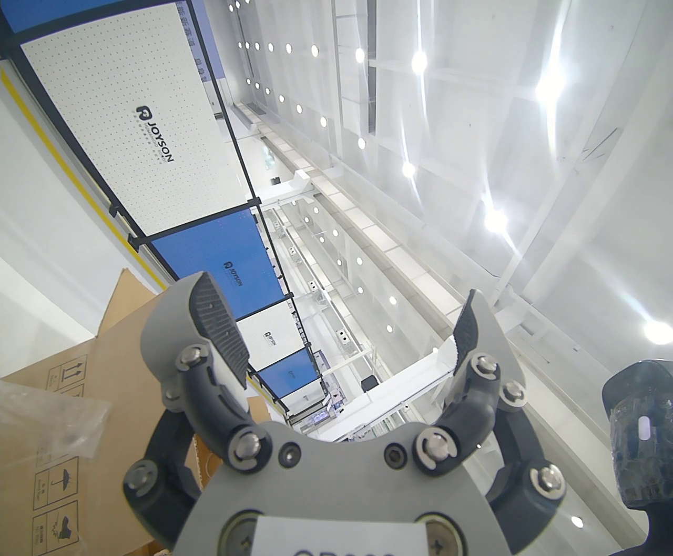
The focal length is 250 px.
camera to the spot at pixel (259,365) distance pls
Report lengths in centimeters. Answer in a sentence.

The depth of the spot at pixel (259,365) is 431.3 cm.

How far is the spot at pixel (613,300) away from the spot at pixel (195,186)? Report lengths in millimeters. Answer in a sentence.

The 3D distance between the spot at pixel (613,300) and the spot at pixel (195,186) comes to 6717 mm.

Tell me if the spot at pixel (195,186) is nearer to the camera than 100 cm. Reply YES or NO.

NO

